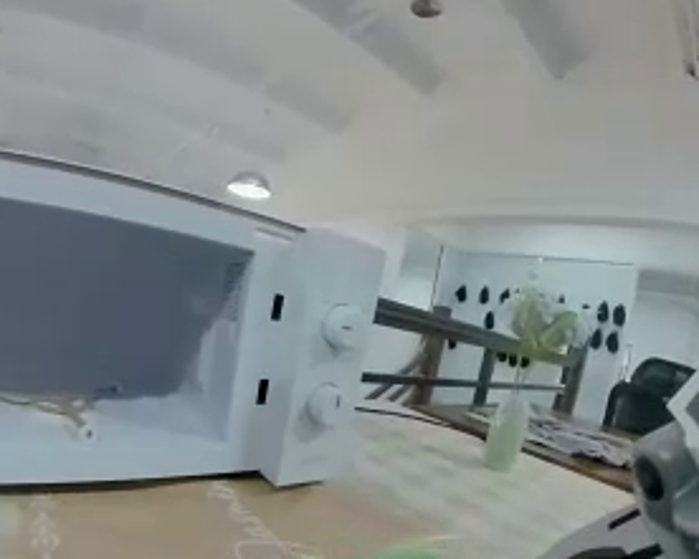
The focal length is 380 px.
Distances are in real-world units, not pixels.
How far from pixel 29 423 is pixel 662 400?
2019 millimetres

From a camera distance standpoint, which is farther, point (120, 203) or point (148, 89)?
point (148, 89)

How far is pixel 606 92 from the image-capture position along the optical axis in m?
2.98

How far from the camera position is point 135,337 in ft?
1.35

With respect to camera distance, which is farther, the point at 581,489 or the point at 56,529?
the point at 581,489

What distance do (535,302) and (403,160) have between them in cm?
402.9

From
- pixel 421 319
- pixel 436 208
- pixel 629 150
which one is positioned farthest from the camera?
pixel 436 208

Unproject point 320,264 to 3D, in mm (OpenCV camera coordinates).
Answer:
(-25, -14, 336)

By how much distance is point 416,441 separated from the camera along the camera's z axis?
61.5 centimetres

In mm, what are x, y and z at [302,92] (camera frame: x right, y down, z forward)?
(-509, -2189, 4427)

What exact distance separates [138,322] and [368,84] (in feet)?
14.40

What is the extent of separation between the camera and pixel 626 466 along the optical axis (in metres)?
0.75

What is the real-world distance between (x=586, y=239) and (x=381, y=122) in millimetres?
2661

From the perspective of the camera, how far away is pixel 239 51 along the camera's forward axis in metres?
3.85

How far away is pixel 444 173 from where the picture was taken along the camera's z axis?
3954 millimetres

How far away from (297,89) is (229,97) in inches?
33.01

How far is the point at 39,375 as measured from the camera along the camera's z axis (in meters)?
0.37

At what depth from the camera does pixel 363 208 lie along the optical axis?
4.61 metres

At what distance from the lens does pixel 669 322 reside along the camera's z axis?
142.57 inches

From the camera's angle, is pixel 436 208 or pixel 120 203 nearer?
pixel 120 203

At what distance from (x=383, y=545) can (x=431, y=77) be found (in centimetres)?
439.1

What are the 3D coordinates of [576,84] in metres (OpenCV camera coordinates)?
(1.985, -1.813, 3.178)

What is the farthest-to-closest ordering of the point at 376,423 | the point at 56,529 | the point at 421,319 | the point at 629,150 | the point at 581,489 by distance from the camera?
the point at 629,150
the point at 421,319
the point at 376,423
the point at 581,489
the point at 56,529
